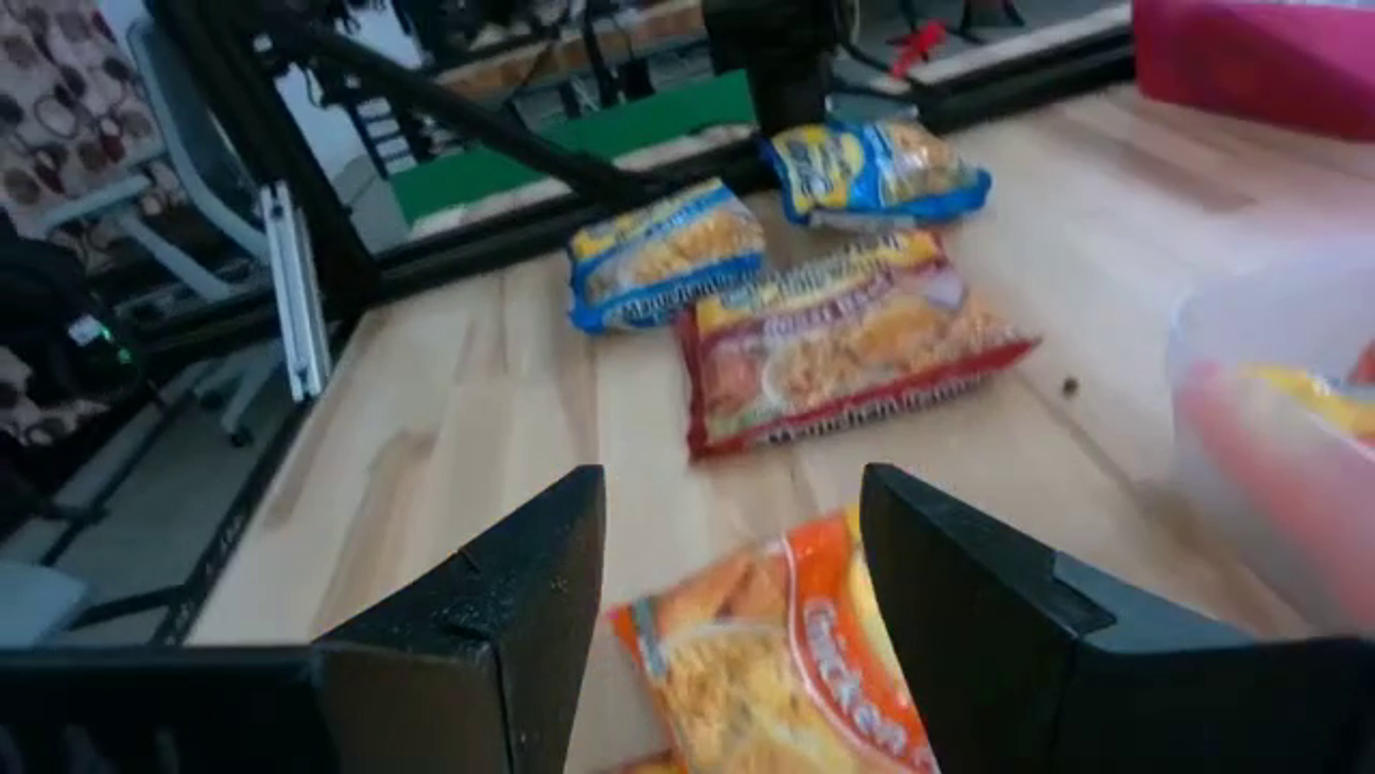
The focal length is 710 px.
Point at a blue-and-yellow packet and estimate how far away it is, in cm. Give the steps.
Location: (871, 175)
Endpoints: (780, 180), (982, 169)
Apparent size = √((982 − 780)² + (180 − 169)²) = 202 px
Physical size ≈ 11.7 cm
Depth = focal length × physical size ÷ apparent size = 710 × 11.7 ÷ 202 = 41.1 cm
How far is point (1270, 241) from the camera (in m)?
0.32
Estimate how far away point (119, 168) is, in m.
2.13
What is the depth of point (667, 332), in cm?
39.4
